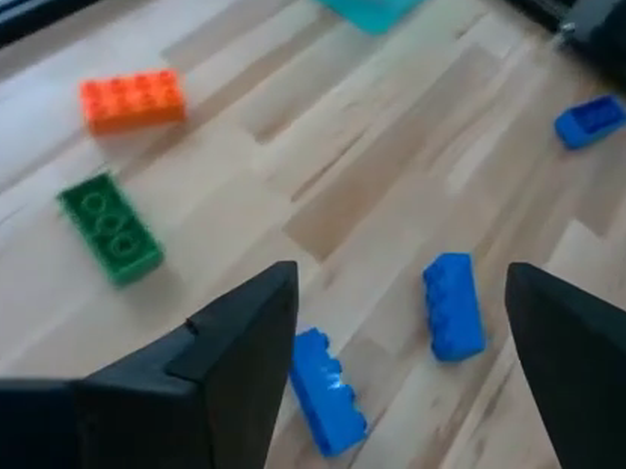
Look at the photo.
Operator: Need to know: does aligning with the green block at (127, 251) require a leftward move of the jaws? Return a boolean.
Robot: true
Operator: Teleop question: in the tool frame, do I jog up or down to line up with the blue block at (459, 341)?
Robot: down
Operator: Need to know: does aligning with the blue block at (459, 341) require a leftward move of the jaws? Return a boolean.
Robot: false
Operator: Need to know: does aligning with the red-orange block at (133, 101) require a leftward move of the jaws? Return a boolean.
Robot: true
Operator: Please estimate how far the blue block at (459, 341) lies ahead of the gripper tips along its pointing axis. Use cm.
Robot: 15.4
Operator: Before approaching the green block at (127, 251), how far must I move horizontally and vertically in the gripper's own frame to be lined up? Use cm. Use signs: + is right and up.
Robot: [-15.1, -6.9]
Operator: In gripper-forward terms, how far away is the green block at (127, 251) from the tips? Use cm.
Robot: 16.1
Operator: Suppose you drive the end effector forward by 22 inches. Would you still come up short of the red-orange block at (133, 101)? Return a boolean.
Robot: false
